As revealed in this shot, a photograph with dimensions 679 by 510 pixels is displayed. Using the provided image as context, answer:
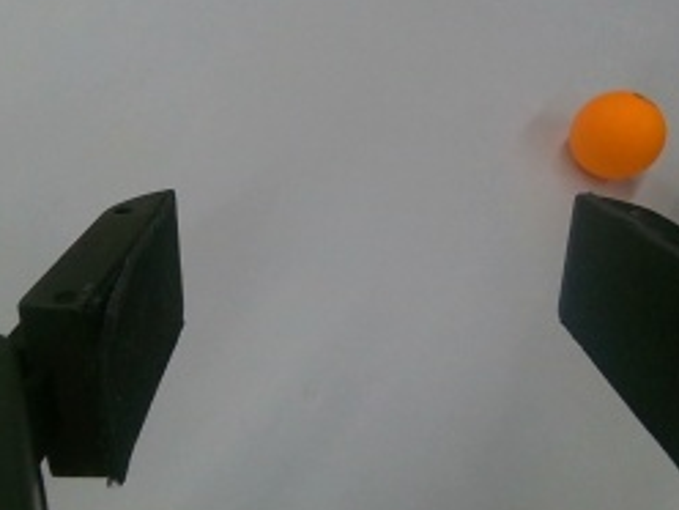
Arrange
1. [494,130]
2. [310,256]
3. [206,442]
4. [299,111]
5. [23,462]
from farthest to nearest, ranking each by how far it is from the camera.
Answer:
1. [494,130]
2. [299,111]
3. [310,256]
4. [206,442]
5. [23,462]

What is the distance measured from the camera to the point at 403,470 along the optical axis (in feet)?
0.678

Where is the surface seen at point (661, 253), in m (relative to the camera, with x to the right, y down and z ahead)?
(0.045, 0.000, 0.085)

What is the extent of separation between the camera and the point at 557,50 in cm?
32.7

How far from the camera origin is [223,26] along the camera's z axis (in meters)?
0.284

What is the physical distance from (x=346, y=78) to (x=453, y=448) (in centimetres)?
17.3

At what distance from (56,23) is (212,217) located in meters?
0.125

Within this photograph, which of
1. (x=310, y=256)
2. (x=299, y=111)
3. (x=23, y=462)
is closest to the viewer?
(x=23, y=462)

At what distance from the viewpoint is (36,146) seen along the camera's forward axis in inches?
9.11

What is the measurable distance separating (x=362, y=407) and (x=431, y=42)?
7.68 inches

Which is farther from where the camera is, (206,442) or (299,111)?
(299,111)

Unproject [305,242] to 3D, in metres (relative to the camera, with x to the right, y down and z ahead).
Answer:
(-0.014, -0.005, 0.238)

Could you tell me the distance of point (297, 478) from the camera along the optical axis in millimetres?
198

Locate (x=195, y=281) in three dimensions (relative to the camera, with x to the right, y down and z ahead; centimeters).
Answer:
(-5.4, 1.0, 22.1)

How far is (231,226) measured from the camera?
234mm

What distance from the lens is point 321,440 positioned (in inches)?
8.07

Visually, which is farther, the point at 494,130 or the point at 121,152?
the point at 494,130

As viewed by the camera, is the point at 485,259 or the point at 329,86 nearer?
the point at 485,259

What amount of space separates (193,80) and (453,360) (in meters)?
0.165

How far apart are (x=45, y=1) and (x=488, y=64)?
22.2 cm

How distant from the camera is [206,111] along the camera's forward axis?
25.8 centimetres

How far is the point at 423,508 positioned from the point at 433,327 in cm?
6.5

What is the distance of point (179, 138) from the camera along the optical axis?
24.8 cm
